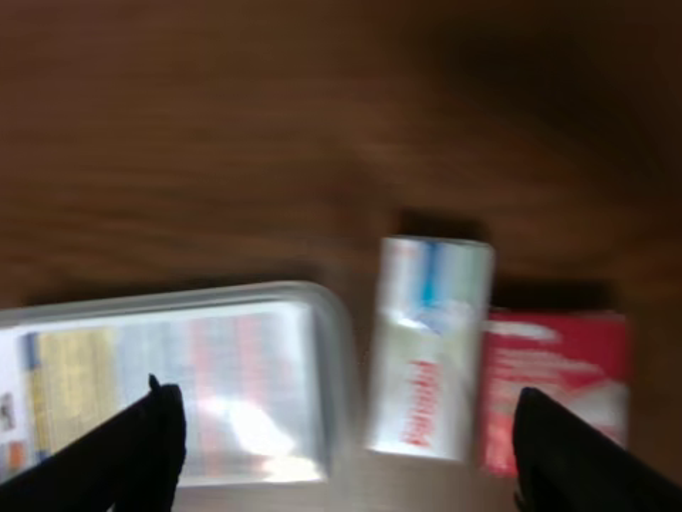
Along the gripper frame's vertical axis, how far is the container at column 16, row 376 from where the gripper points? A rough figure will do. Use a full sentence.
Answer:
The up/down offset of the container at column 16, row 376 from the tool axis, in the gripper frame, is 10 cm down.
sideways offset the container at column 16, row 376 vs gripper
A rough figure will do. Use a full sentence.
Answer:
Measured left/right from the fingertips, the container at column 16, row 376 sits 19 cm left.
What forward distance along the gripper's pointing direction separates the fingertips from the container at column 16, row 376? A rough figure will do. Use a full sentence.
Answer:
Along the tool axis, the container at column 16, row 376 sits beyond the tool tip by 14 cm.
